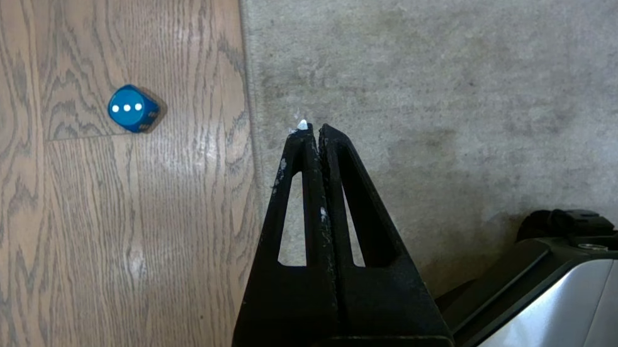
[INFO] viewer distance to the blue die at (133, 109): 49.8 cm
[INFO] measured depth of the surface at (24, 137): 54.4 cm
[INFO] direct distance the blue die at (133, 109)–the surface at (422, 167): 38.9 cm
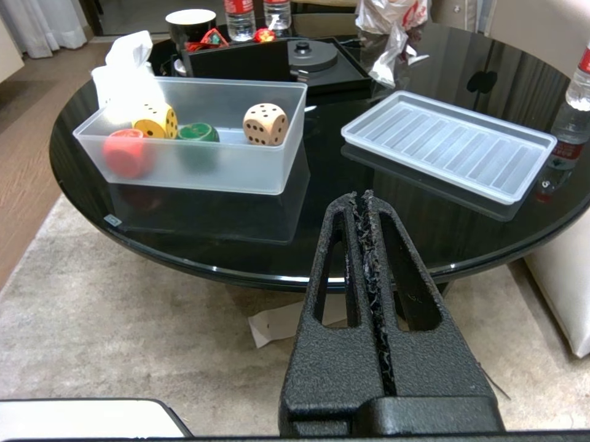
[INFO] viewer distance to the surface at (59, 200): 121.2 cm
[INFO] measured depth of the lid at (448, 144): 57.0 cm
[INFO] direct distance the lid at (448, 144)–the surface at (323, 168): 19.0 cm
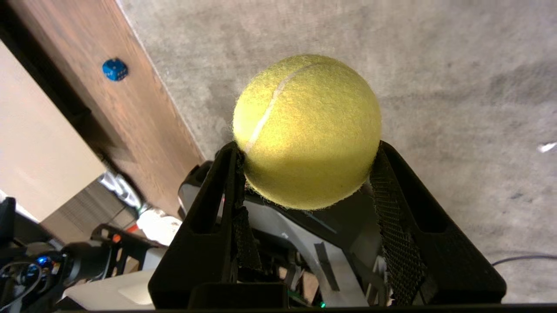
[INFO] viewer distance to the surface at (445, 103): 48.6 cm
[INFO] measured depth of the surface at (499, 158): 50.3 cm
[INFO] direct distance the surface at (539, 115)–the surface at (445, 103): 12.9 cm
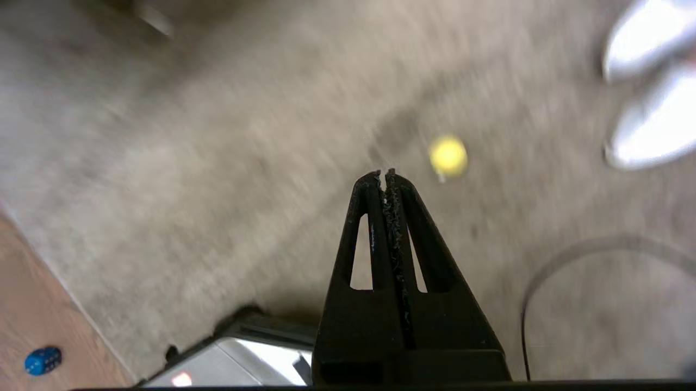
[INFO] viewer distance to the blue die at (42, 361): 83.0 cm
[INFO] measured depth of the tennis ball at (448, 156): 60.8 cm
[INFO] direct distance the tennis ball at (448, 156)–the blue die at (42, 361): 103.8 cm
